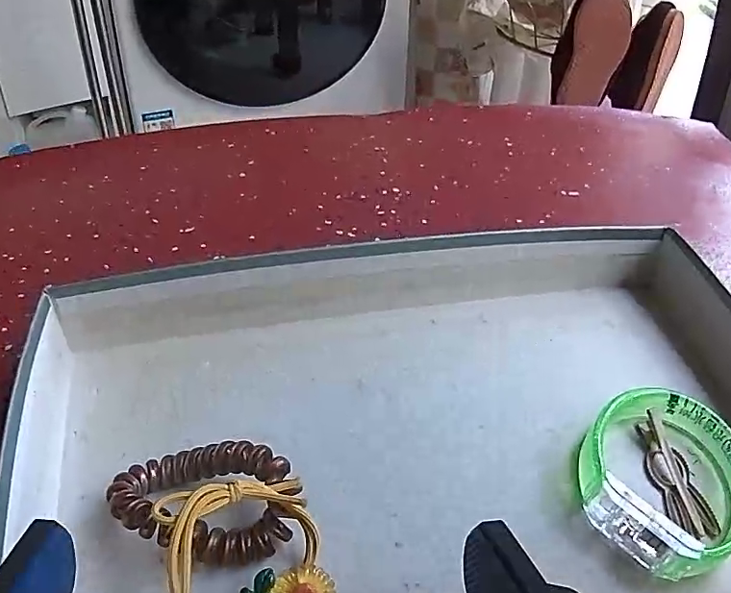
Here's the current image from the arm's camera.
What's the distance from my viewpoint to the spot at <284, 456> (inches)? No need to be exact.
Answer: around 8 in
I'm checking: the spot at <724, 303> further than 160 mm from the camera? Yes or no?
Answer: yes
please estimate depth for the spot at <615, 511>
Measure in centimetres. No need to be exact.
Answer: around 18 cm
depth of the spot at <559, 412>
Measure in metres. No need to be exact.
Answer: around 0.22 m
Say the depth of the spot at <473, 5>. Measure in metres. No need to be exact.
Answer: around 0.96 m
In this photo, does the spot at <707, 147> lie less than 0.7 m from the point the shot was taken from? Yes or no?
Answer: yes
